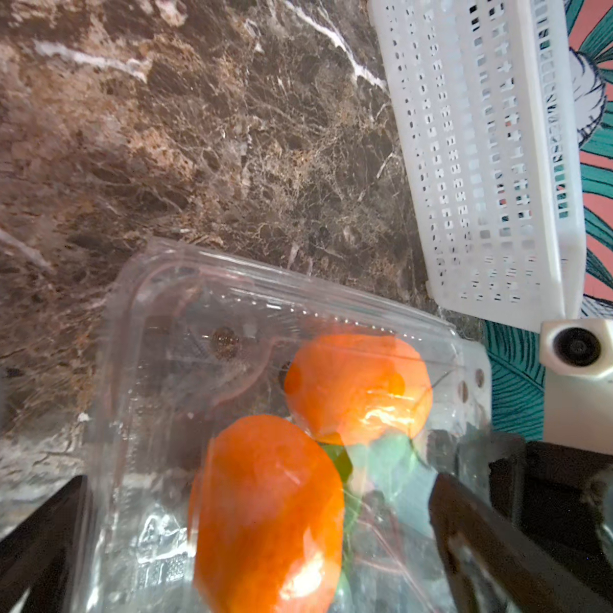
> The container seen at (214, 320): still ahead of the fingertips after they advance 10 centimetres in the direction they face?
no
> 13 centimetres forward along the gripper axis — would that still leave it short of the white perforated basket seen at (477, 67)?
yes
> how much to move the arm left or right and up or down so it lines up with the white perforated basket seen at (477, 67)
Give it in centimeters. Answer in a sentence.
To line the gripper up with the white perforated basket seen at (477, 67), it should move 15.2 centimetres right and 11.4 centimetres up.
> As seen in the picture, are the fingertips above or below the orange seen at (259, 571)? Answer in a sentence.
In the picture, the fingertips are above the orange seen at (259, 571).
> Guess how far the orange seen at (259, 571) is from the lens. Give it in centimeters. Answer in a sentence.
As far as I can tell, the orange seen at (259, 571) is 9.7 centimetres from the camera.
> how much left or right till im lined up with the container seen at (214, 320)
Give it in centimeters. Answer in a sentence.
The arm's lateral step to align the jaws with the container seen at (214, 320) is 2.2 centimetres left.
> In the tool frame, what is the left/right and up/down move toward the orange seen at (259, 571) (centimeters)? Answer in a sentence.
In the plane at right angles to the fingers, the tool must move to align with the orange seen at (259, 571) by 0.0 centimetres left and 2.0 centimetres down.
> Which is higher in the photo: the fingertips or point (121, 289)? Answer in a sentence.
Point (121, 289) is higher in the photo.
